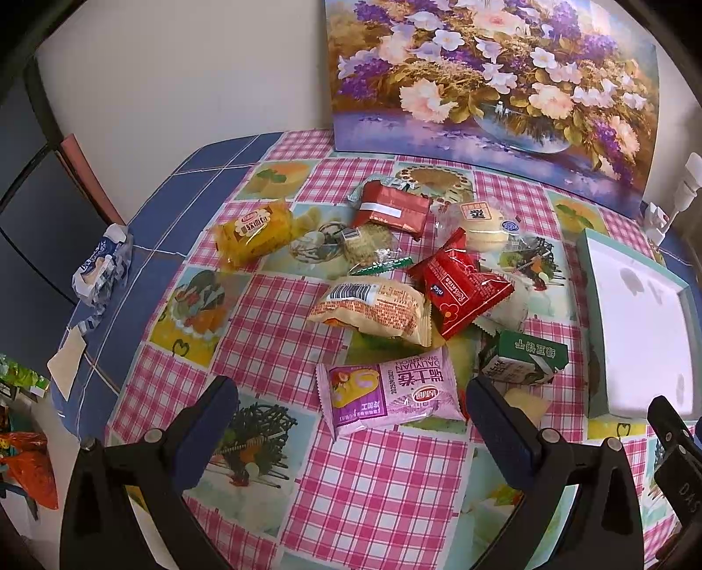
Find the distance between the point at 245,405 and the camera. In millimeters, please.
Roughly 215 mm

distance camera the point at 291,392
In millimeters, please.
Roughly 217 mm

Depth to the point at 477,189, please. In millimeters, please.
Roughly 323 mm

